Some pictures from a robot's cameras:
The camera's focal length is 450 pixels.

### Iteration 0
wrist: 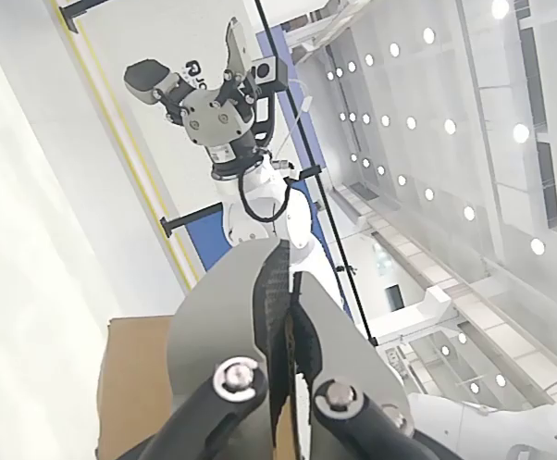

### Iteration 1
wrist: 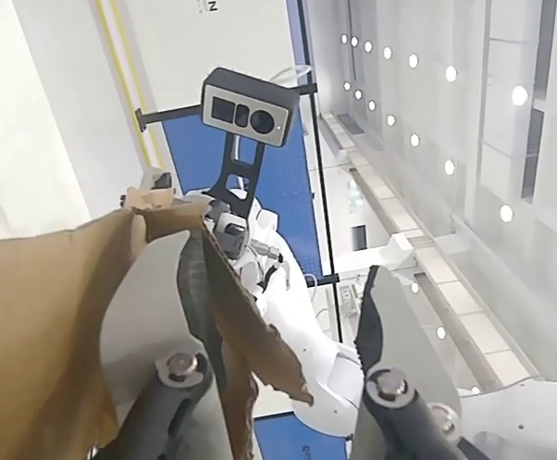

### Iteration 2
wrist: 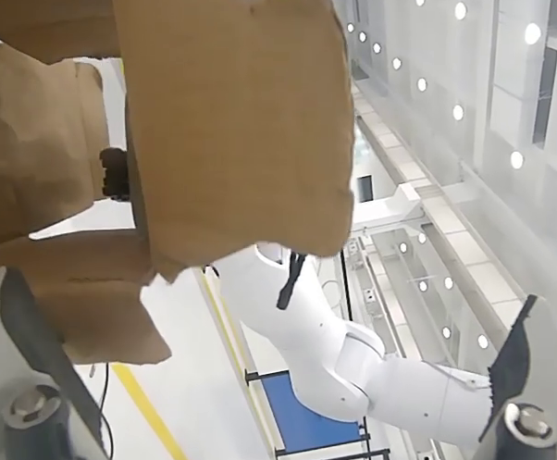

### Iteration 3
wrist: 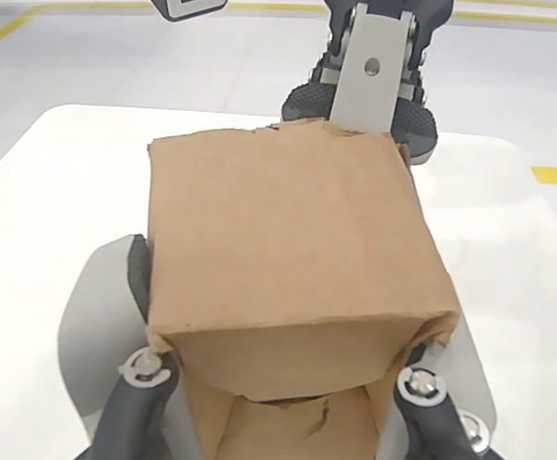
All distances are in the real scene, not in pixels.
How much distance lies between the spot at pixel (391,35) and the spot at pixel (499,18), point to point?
3.14 m
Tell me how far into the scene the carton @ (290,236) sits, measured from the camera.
0.11 m
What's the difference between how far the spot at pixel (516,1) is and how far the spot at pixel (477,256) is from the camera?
2.51 m
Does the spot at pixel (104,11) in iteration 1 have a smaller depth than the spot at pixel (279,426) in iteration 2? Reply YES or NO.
YES
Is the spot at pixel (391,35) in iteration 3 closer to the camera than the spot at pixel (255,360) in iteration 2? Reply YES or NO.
YES
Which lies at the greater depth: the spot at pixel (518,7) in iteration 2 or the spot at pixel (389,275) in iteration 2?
The spot at pixel (389,275) in iteration 2
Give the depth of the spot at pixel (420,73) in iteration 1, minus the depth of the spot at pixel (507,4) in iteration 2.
1.75 m
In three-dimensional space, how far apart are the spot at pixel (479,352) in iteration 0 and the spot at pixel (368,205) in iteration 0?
3.36 m
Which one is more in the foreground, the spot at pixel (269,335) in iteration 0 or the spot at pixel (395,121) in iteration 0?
The spot at pixel (269,335) in iteration 0
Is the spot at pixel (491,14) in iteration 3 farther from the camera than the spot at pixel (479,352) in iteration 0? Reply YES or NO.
NO
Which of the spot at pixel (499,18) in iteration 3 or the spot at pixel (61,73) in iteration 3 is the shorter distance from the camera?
The spot at pixel (61,73) in iteration 3
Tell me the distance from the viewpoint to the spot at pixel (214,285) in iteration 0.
0.11 m
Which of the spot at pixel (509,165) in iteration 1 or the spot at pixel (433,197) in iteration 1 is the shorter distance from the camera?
The spot at pixel (509,165) in iteration 1
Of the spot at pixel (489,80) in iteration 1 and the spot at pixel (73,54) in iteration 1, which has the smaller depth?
The spot at pixel (73,54) in iteration 1
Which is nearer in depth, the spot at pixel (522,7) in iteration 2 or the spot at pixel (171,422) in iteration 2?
The spot at pixel (171,422) in iteration 2
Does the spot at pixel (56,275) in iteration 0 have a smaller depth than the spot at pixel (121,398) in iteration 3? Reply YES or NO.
NO
